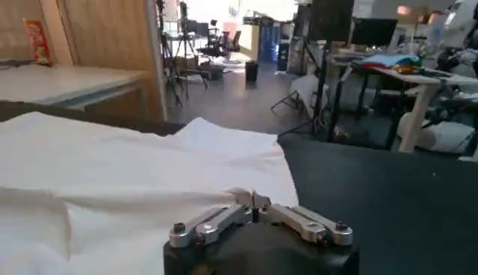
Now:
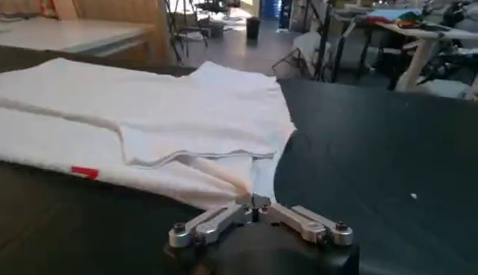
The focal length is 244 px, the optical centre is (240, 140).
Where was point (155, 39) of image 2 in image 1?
[149, 86]
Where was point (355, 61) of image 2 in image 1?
[354, 102]
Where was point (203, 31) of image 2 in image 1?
[203, 74]
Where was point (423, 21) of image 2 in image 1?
[421, 67]
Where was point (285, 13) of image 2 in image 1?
[283, 57]
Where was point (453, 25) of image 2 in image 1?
[449, 69]
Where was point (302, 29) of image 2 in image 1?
[299, 71]
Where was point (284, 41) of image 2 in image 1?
[283, 83]
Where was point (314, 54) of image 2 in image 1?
[312, 96]
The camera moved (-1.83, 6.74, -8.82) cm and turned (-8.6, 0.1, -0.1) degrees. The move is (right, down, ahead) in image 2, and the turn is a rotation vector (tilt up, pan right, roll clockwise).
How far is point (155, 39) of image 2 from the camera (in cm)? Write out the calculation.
Same point in image 1: (149, 86)
Lens distortion: small
Without the rotation = (149, 86) rotated by (8.6, -0.1, 0.1) degrees = (144, 46)
Shift in x = 144 - 155 = -11 px
Pixels from centre = 144 - 240 = -96 px
Depth = (focal length × move right - pixels from centre × move ahead) / shift = (244 × (-1.83) - (-96) × (-8.82)) / (-11) = (-446.52 - 846.72) / (-11) = -1293.24 / (-11) = 117.6 cm
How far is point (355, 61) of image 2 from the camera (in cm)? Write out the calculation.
Same point in image 1: (354, 102)
Lens distortion: small
Without the rotation = (354, 102) rotated by (8.6, -0.1, 0.1) degrees = (358, 64)
Shift in x = 358 - 355 = 3 px, too small to triangulate
Depth by eye ≈ 368.4 cm
